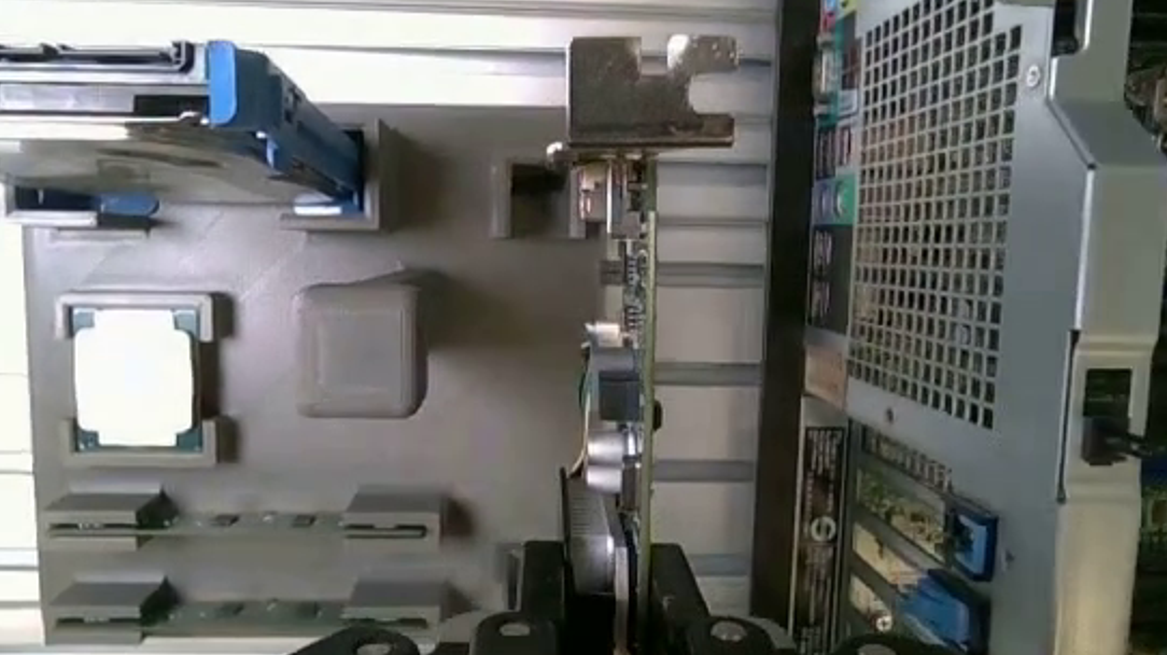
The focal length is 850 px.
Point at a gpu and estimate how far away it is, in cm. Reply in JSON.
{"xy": [619, 388], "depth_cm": 15.0}
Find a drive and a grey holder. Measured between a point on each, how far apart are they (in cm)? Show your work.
Drive: pixel (85, 123), depth ≈ 17.0 cm
Grey holder: pixel (356, 347), depth ≈ 18.5 cm
Offset in the image plane ≈ 6.9 cm
Depth offset = 18.5 - 17.0 = 1.5 cm
Distance = √(offset in the image plane² + depth offset²) = √(6.9² + 1.5²) = 7.1 cm
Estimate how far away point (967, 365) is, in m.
0.206
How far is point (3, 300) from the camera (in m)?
0.325
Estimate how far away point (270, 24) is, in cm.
32.1
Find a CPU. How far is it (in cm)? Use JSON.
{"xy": [136, 380], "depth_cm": 30.9}
